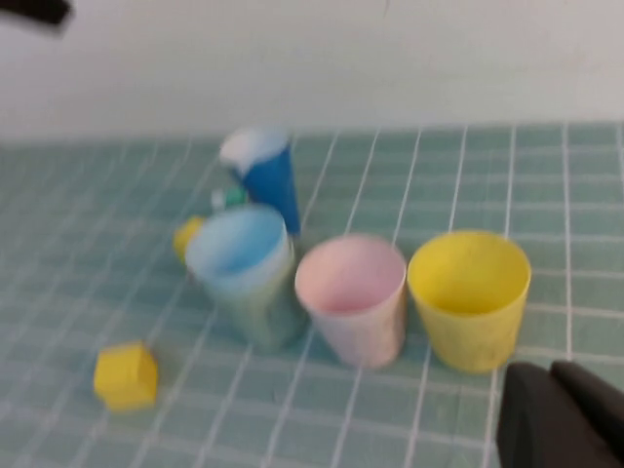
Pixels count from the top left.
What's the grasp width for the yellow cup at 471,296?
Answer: 7.1 cm
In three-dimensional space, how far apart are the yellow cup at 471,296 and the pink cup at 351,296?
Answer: 8.8 cm
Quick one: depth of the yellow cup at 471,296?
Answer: 43.4 cm
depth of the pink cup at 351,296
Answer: 45.1 cm
